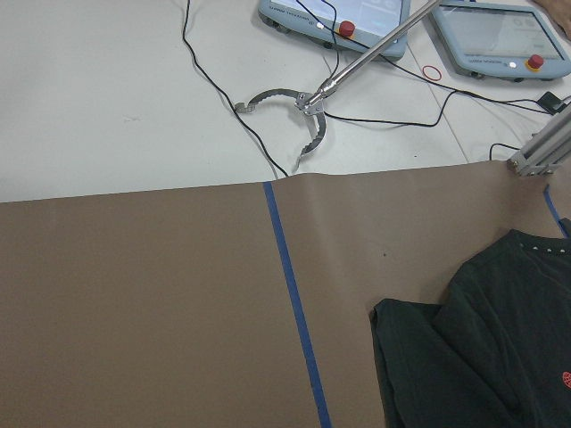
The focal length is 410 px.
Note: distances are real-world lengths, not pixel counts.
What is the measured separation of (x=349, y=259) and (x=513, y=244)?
22.1cm

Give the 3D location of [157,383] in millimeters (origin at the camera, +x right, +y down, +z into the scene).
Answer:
(-116, 152, 376)

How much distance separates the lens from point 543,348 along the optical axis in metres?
0.47

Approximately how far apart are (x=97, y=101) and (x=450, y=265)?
56.0 cm

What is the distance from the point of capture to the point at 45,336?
376 millimetres

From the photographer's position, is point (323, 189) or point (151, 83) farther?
point (151, 83)

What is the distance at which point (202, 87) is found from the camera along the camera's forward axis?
0.70 metres

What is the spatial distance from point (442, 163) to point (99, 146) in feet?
1.84

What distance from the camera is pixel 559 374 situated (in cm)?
45.9

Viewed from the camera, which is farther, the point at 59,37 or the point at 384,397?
the point at 59,37

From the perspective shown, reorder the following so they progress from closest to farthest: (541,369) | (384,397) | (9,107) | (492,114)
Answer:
(384,397) < (541,369) < (9,107) < (492,114)

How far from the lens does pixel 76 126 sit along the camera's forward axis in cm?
60.9

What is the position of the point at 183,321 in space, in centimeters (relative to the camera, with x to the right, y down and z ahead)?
(-10.1, 10.3, 40.7)

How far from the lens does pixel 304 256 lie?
467 millimetres

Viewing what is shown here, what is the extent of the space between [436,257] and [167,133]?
42.8 cm

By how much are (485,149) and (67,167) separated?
2.304ft

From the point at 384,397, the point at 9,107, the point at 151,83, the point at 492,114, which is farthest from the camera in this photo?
the point at 492,114

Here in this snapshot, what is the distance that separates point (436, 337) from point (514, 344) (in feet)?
0.32

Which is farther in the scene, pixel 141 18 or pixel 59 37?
pixel 141 18

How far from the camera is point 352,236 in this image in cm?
49.3

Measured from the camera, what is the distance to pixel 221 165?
2.060 ft

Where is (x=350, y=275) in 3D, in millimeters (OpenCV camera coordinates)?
(72, 66, 468)

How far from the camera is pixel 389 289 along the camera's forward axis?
47.0cm
